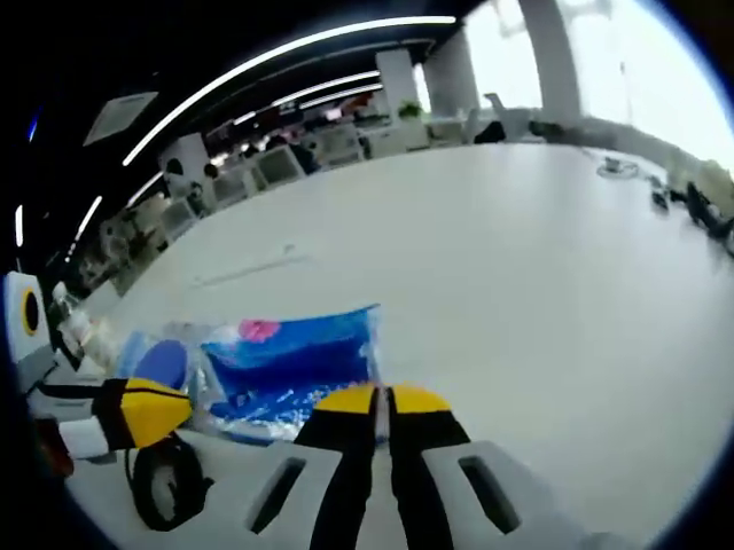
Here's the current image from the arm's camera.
camera-to-spot at (329, 86) distance: 3.98 metres
the spot at (479, 240) vs the spot at (463, 157) nearer: the spot at (479, 240)
depth to the spot at (227, 107): 3.51 metres
depth of the spot at (351, 158): 2.62 metres
the spot at (223, 202) depth estimate: 2.33 metres
depth of the spot at (518, 99): 2.06 metres
